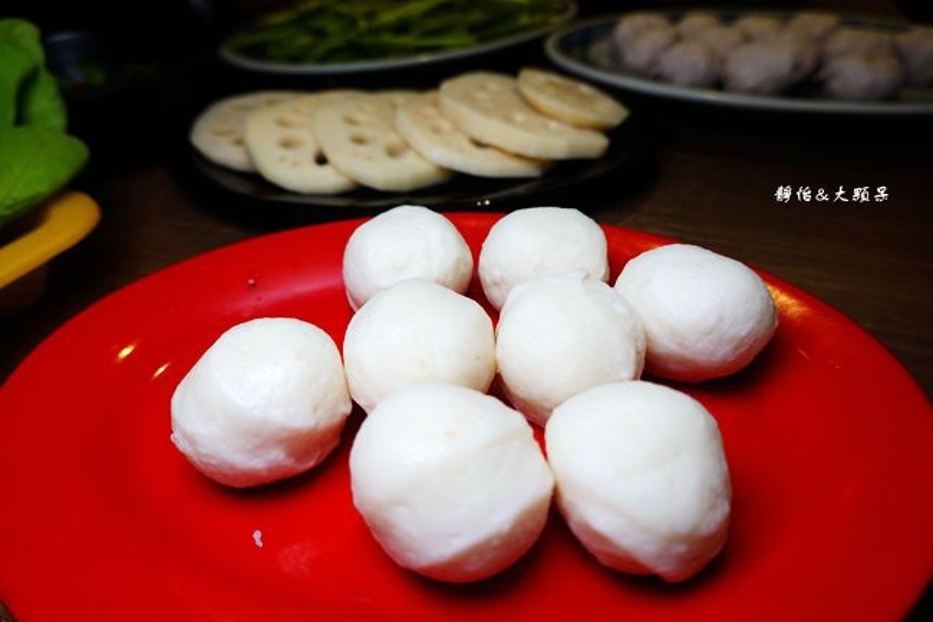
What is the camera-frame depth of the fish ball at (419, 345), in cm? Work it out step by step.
Edge pixels: (342, 345), (495, 345)
Real size across the view ~ 4.0 cm
Apparent size = 495 - 342 = 153 px
Focal length ~ 620 px
Distance from the camera = focal length * real size / apparent size = 620 * 4.0 / 153 = 16.2 cm
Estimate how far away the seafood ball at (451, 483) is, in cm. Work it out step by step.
Edge pixels: (350, 483), (554, 483)
Real size across the view ~ 4.3 cm
Apparent size = 554 - 350 = 204 px
Distance from the camera = focal length * real size / apparent size = 620 * 4.3 / 204 = 13.1 cm
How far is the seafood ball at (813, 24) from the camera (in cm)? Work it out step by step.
Edge pixels: (787, 22), (839, 26)
Real size across the view ~ 3.5 cm
Apparent size = sqrt((839 - 787)**2 + (26 - 22)**2) = 52 px
Distance from the camera = focal length * real size / apparent size = 620 * 3.5 / 52 = 41.7 cm
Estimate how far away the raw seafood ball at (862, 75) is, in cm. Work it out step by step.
Edge pixels: (821, 79), (903, 71)
Real size across the view ~ 4.9 cm
Apparent size = sqrt((903 - 821)**2 + (79 - 71)**2) = 82 px
Distance from the camera = focal length * real size / apparent size = 620 * 4.9 / 82 = 37.0 cm
